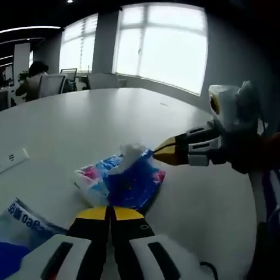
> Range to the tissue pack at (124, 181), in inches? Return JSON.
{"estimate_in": 5.4}
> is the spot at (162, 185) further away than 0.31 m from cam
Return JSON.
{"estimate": false}
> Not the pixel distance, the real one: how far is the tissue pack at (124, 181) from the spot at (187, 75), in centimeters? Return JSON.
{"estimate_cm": 208.4}
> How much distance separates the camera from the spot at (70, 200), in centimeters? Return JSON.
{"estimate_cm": 14.0}
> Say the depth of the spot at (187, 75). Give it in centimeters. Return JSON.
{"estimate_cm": 171.3}
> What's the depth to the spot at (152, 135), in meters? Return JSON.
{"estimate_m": 0.342}
